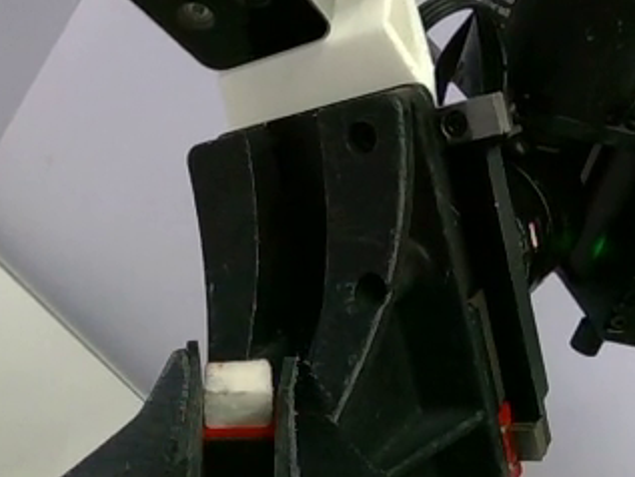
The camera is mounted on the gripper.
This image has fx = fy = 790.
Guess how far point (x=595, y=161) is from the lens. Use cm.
It's roughly 25.7 cm from the lens.
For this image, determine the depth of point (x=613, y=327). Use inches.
Maybe 10.1 in.
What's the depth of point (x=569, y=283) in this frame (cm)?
27.6 cm, roughly.
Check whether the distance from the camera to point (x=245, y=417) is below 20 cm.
yes
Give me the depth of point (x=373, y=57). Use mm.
Around 191 mm.
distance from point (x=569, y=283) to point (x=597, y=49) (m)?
My estimate is 0.086 m.
